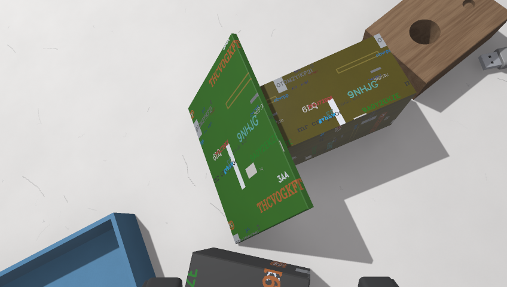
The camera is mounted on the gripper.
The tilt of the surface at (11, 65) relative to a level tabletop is 0°.
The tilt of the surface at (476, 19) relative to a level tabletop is 0°.
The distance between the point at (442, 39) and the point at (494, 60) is 5.3 cm.
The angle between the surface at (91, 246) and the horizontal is 0°.
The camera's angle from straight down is 18°.
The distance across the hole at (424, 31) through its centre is 2.2 cm.
